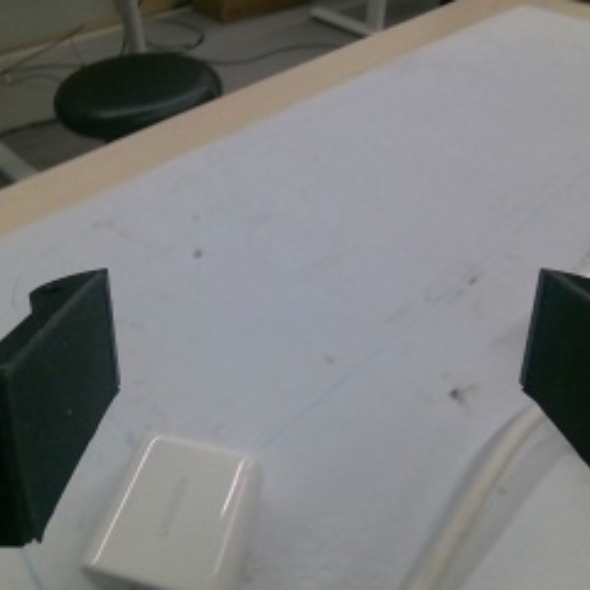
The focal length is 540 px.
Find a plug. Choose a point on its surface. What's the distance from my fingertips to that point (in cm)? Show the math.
Where the fingertips would meet: pixel (318, 330), depth ≈ 11.4 cm
Plug: pixel (173, 512), depth ≈ 17.5 cm
Forward = object depth − fingertip depth = 17.5 − 11.4 = 6.1 cm
Right of the fingertips ≈ -4.3 cm
Down from the fingertips ≈ 6.4 cm
Straight-line distance = √(forward² + right² + down²) = √(6.1² + (-4.3)² + 6.4²) = 9.8 cm
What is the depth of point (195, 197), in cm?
33.8
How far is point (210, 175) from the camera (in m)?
0.356
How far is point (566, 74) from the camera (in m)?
0.459
